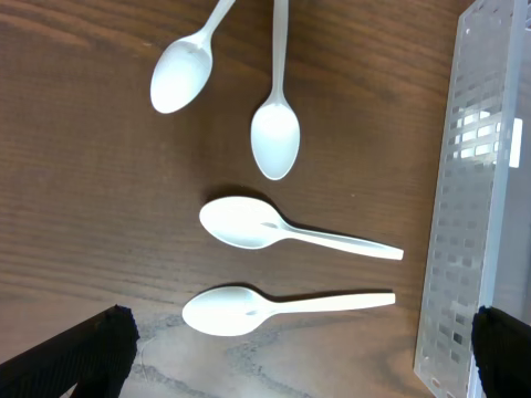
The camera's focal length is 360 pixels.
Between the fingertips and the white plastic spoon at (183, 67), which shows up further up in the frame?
The white plastic spoon at (183, 67)
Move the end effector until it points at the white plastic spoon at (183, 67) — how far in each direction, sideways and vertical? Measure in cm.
left 8.5 and up 4.4
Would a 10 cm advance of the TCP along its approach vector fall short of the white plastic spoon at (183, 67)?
Yes
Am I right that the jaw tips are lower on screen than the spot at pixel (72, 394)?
No
